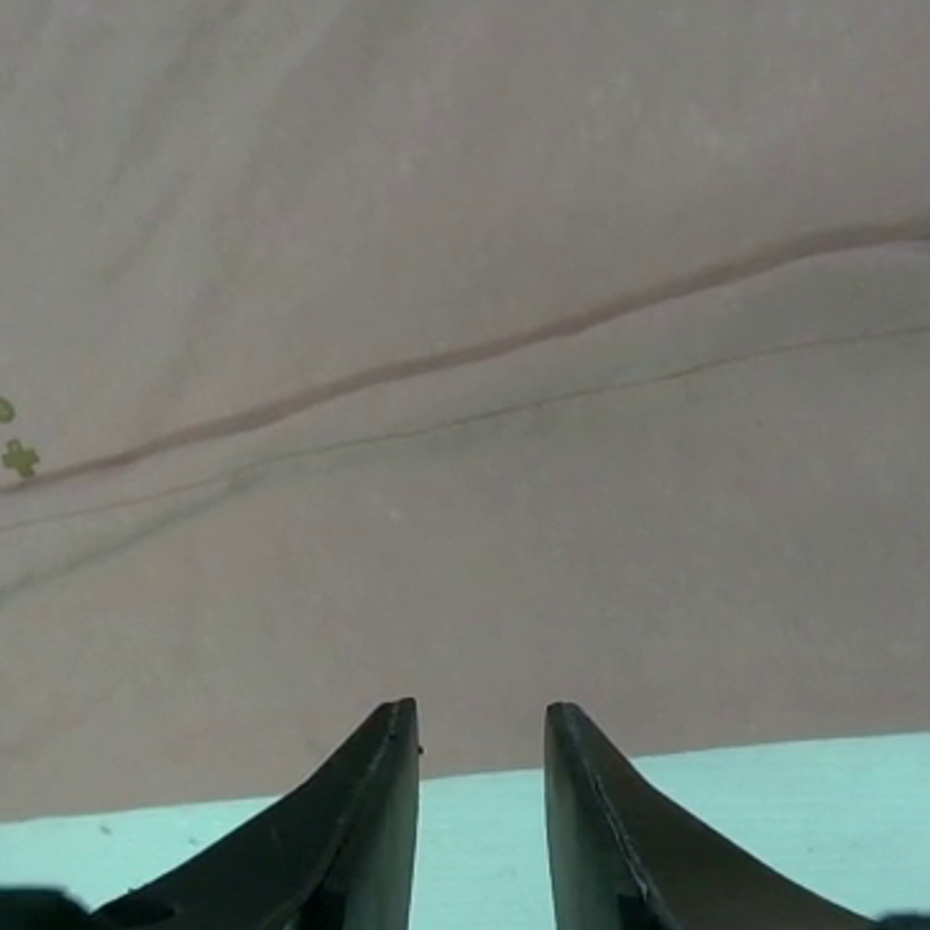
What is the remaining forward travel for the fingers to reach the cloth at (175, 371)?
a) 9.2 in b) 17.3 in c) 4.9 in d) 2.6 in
c)
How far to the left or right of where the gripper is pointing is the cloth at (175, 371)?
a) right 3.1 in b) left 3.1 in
b)
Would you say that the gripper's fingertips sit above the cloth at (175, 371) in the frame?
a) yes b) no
b)
